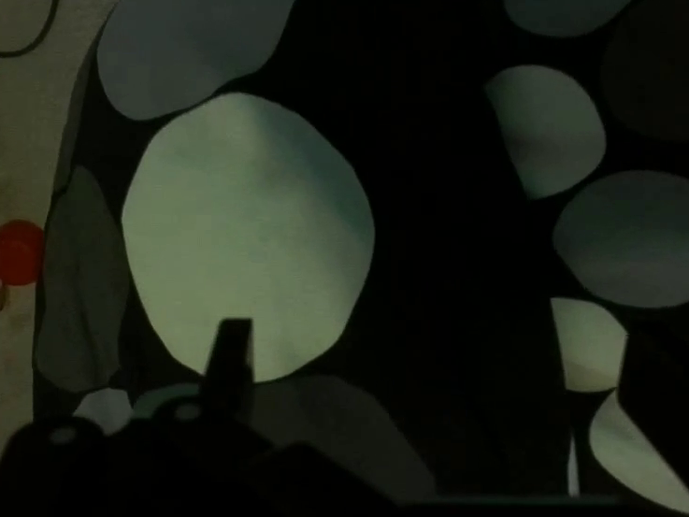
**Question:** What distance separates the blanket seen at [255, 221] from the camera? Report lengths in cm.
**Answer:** 26.6 centimetres or so.

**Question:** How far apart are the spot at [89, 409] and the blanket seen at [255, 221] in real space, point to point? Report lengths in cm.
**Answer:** Around 15.3 centimetres, point to point.

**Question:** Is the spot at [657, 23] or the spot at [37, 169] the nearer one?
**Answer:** Going with the spot at [657, 23].

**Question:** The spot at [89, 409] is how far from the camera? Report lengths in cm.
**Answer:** Approximately 34.1 centimetres.

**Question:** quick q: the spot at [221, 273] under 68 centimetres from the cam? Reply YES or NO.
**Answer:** YES.

